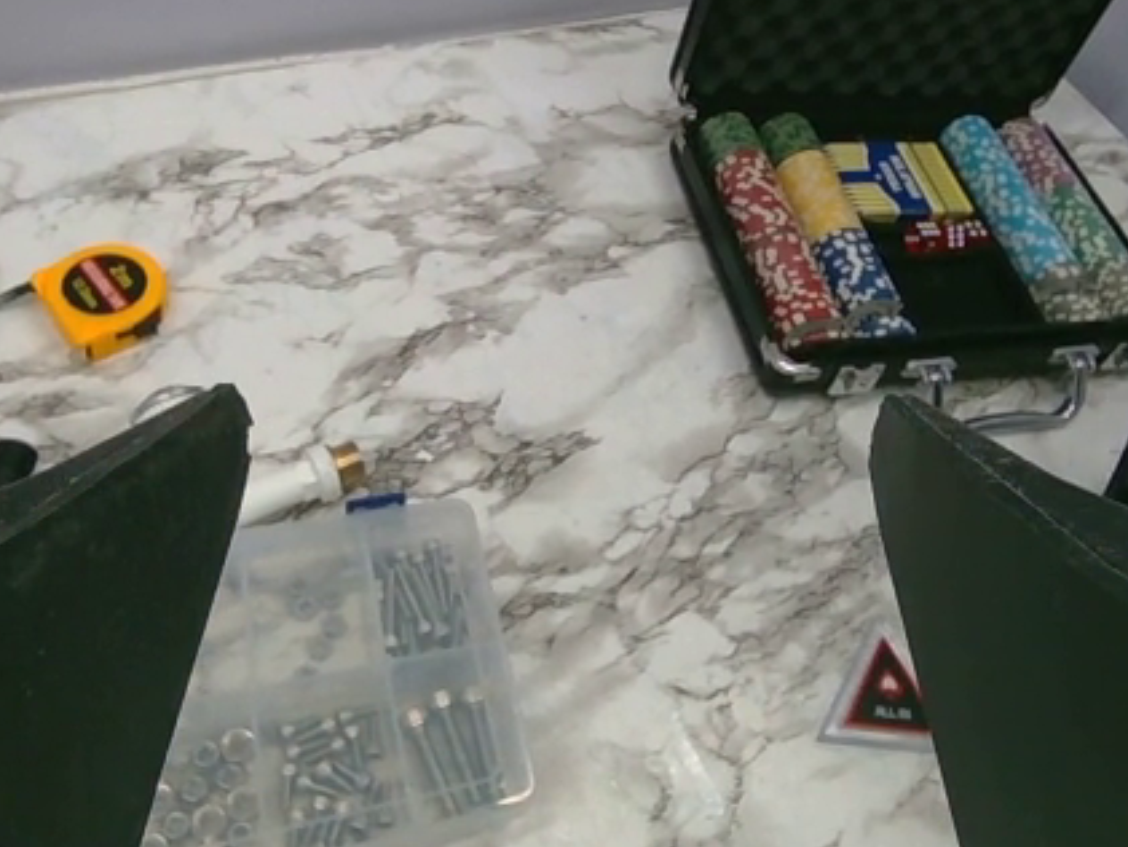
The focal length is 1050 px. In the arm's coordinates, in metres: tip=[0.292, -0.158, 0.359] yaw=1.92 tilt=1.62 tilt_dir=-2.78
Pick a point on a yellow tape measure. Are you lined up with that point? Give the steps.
Yellow tape measure: at (103, 293)
Going straight down, the gripper lands: below the image
Error right in the image ≈ -0.185 m
Error up in the image ≈ 0.267 m
Image right, in the arm's axes = (cos(yaw), sin(yaw)) = (cos(1.92), sin(1.92)) = (-0.342, 0.940)
Image up, in the arm's axes = (-sin(yaw), cos(yaw)) = (-0.940, -0.342)
Move = error right × image right + error up × image up = -0.185 × (-0.342, 0.940) + 0.267 × (-0.940, -0.342) = (-0.188, -0.265) m
New position = tip + move = (0.292, -0.158) + (-0.188, -0.265) = (0.104, -0.423) m
Distance to move = √((-0.188)² + (-0.265)²) = 0.325 m
Lined up (within 0.02 m)? 0.325 ≥ 0.02, so no
